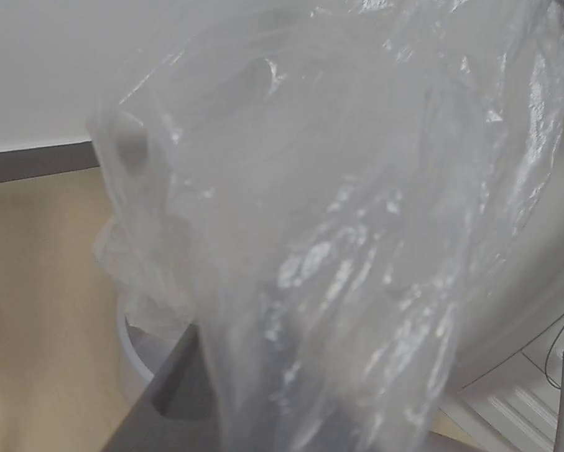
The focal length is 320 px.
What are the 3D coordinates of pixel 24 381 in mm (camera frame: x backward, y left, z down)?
(-423, 393, 281)

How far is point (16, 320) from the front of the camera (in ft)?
1.546

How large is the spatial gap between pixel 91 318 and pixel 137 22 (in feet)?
2.063

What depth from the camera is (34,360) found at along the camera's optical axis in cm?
45.2

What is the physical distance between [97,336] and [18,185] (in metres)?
0.433

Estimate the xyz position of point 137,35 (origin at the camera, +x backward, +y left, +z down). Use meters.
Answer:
(-0.594, 0.327, -0.420)

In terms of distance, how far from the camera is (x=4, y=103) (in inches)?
19.20

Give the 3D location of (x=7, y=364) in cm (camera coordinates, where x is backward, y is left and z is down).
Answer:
(-42.1, 42.7, 26.1)

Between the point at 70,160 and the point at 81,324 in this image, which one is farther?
the point at 70,160

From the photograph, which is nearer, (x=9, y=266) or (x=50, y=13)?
(x=50, y=13)

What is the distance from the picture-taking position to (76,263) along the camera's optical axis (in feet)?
1.991

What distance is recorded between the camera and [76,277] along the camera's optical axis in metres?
0.587

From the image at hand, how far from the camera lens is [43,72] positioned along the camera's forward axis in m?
0.503

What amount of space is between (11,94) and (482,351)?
112.0 centimetres

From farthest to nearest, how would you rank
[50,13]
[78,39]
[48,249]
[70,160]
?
[70,160] > [48,249] > [78,39] > [50,13]

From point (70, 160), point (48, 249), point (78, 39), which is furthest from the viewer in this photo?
point (70, 160)

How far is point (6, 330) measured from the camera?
45.2 cm

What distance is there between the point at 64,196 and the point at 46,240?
0.146 meters

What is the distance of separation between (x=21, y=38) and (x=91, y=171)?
0.415 metres

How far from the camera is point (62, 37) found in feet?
1.570

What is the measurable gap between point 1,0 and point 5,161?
1.258 feet

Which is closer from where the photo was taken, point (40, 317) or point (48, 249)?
point (40, 317)

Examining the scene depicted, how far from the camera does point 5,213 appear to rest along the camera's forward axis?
0.578 m
